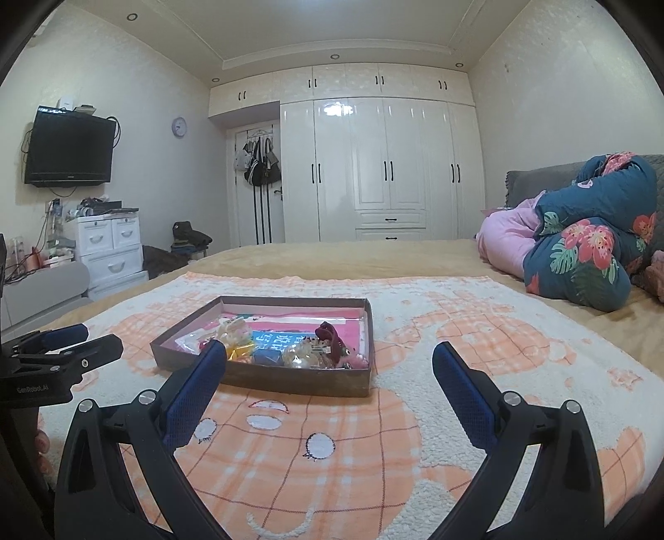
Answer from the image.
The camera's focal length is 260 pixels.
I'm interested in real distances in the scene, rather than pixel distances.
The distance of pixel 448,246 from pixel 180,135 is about 2.79m.
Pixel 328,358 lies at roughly 0.30m from the camera.
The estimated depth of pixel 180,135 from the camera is 2.13m.
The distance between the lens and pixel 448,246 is 1.45m.
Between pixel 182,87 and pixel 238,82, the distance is 0.80m.
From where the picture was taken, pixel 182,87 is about 1.93m away.
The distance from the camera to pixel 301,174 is 2.68m.
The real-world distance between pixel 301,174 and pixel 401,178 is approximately 1.11m.
